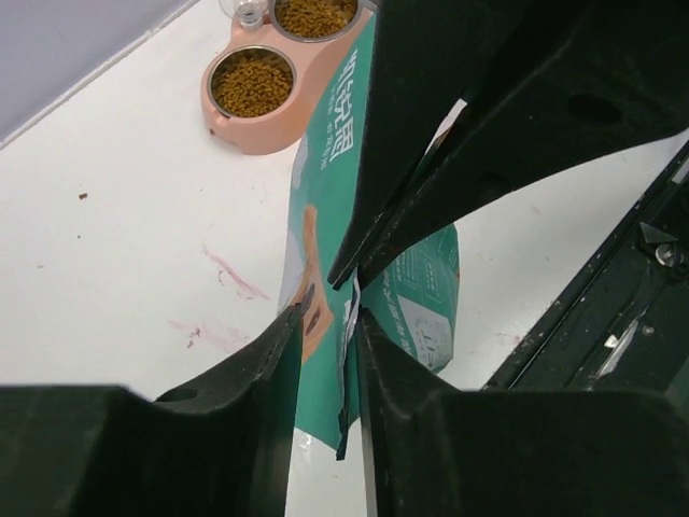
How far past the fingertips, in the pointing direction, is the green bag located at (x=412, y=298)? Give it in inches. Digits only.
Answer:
2.0
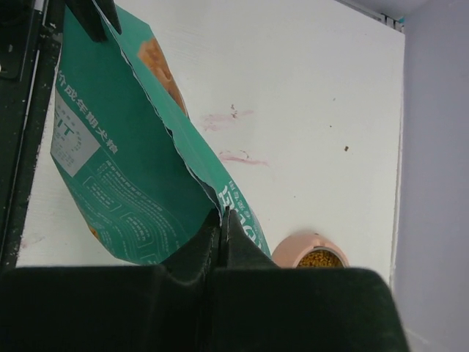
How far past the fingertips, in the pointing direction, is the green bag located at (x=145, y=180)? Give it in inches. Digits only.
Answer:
1.3
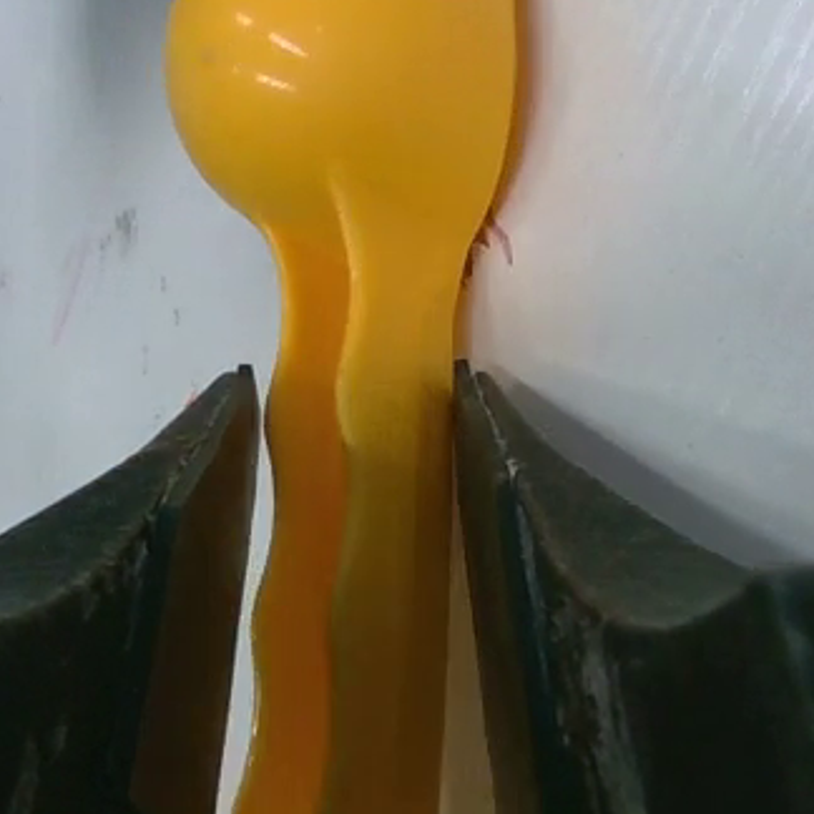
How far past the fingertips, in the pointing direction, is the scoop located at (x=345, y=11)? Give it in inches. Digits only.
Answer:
1.3
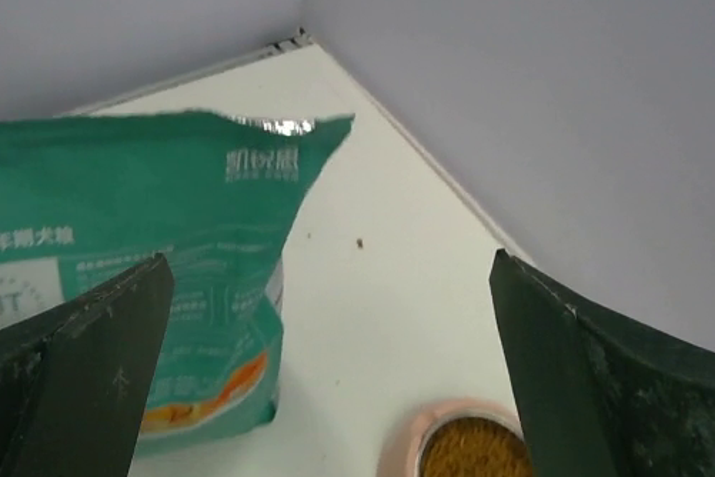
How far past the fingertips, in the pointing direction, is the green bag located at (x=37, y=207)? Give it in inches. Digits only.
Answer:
3.3
